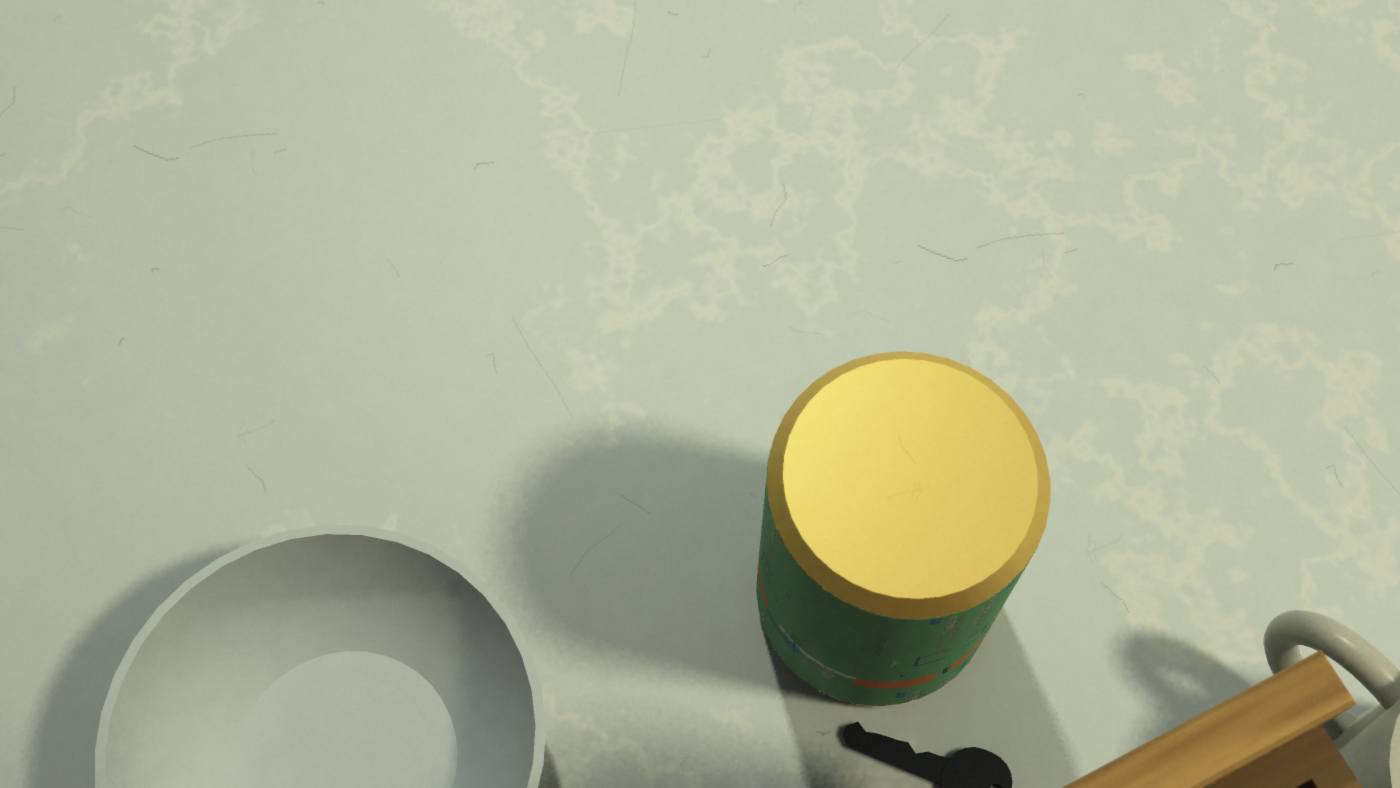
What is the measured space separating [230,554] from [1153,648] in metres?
0.285

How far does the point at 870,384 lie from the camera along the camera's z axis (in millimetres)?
452

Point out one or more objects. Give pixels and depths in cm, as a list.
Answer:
- can [896, 524]: 43.7 cm

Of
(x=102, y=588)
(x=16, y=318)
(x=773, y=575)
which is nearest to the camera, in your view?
(x=773, y=575)

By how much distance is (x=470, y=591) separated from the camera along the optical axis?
0.507 m

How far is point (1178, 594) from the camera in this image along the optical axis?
1.781ft

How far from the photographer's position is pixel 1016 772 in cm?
52.1

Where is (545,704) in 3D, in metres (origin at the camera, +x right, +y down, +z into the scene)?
(-0.048, 0.096, 0.530)

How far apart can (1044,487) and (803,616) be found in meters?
0.076

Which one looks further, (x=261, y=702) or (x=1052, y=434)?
(x=1052, y=434)

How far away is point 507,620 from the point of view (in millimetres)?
500

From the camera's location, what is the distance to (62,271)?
0.589 metres

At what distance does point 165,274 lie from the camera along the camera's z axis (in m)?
0.588

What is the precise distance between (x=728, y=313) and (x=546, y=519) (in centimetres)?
9.5

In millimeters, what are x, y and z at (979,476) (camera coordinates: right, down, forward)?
(72, 21, 442)

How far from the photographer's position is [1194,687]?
53.1 cm

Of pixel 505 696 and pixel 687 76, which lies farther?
pixel 687 76

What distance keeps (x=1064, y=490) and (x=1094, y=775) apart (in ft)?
0.787
